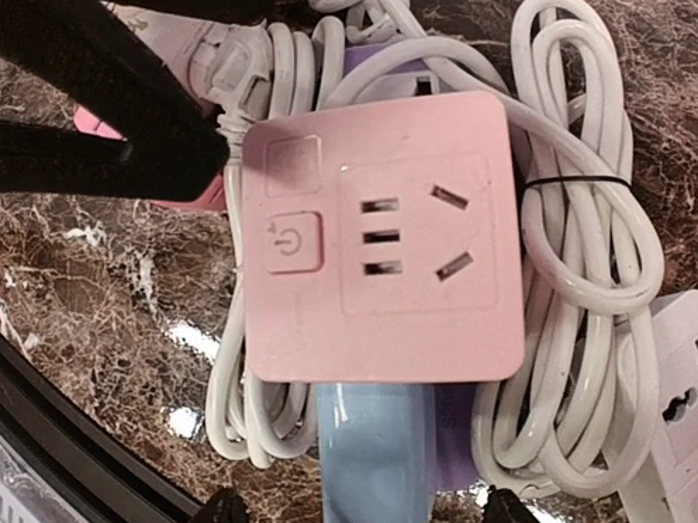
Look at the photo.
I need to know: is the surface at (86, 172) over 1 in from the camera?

yes

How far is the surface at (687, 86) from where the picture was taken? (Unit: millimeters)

162 mm

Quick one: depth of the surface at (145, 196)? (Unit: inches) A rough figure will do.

3 in

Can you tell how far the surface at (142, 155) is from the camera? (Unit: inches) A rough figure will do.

3 in

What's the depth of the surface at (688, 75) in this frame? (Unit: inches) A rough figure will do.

6 in

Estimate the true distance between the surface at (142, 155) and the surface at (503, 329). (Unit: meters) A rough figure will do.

0.07 m

